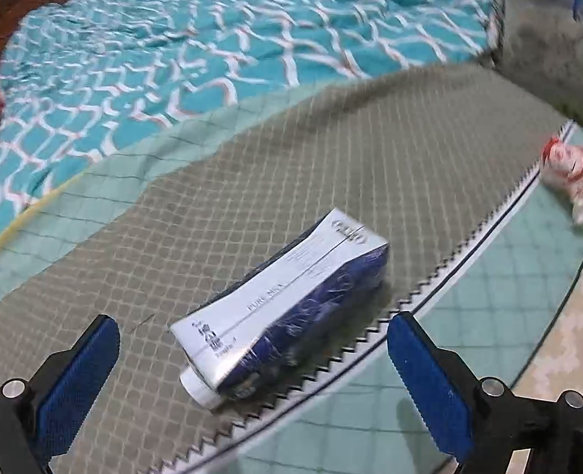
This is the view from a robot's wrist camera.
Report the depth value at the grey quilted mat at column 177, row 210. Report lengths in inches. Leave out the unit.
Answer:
11.5
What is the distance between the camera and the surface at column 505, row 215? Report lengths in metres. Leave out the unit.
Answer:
0.244
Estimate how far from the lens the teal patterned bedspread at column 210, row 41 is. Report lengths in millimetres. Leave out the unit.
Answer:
615
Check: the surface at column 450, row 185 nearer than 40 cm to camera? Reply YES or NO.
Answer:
YES.
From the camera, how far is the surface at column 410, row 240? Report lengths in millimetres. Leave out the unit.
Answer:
242
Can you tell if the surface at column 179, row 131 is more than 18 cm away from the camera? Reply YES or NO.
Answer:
YES.
